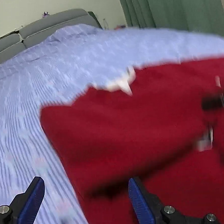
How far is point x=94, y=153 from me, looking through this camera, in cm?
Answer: Approximately 14.7 centimetres.
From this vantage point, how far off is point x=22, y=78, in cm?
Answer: Approximately 62.0 centimetres.
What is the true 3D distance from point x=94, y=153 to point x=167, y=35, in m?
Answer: Approximately 0.730 metres.
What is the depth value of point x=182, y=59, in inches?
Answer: Approximately 15.1 inches.
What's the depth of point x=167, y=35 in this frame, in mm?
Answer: Approximately 667 millimetres.
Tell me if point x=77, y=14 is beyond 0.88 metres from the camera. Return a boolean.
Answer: True
